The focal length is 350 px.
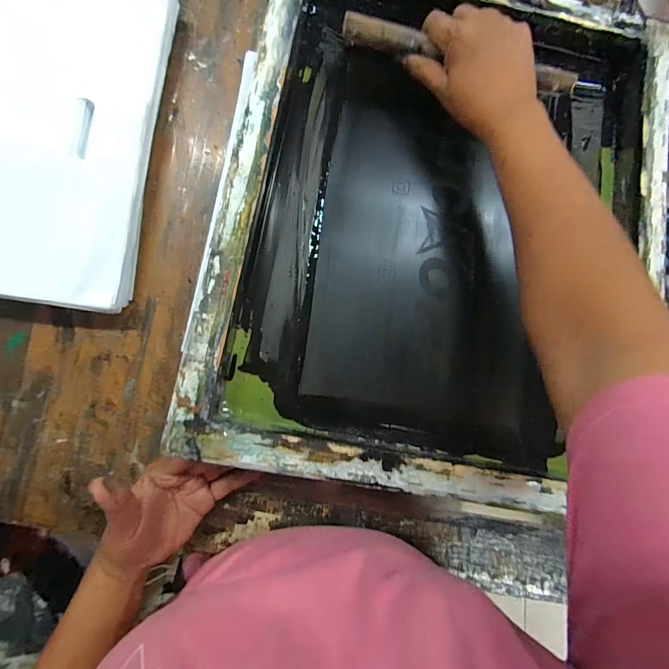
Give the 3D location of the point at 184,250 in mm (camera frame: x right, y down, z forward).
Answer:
(-171, -99, 403)

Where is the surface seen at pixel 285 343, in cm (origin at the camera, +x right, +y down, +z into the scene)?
(-4.9, 0.7, 36.0)

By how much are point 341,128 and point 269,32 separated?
0.378 ft

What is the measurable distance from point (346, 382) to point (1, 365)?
371 mm

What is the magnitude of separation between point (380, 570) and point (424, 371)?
182 mm

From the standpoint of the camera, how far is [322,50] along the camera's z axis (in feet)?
1.262

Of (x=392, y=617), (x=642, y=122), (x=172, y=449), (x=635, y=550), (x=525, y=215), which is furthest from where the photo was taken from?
(x=642, y=122)

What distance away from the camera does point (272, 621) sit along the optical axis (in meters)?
0.258

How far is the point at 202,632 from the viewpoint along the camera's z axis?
0.251 meters

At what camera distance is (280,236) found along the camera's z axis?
1.210 ft

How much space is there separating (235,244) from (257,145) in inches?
4.05

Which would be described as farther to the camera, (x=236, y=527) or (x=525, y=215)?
(x=236, y=527)

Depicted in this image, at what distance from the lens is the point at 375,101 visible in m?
0.393

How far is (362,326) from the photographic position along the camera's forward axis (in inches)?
14.55

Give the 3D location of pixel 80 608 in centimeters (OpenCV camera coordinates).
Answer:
(-22.2, 23.8, 33.5)

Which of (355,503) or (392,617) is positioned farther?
(355,503)

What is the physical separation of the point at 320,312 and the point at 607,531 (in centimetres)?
27.1

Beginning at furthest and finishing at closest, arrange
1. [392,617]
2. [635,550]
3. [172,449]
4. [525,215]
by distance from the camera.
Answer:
[172,449] > [525,215] > [392,617] > [635,550]

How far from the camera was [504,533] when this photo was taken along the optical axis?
16.63 inches

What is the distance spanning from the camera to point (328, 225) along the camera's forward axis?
1.227 feet

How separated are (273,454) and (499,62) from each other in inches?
15.83

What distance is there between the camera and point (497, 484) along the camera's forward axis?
12.76 inches

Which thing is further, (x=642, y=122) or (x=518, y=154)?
(x=642, y=122)
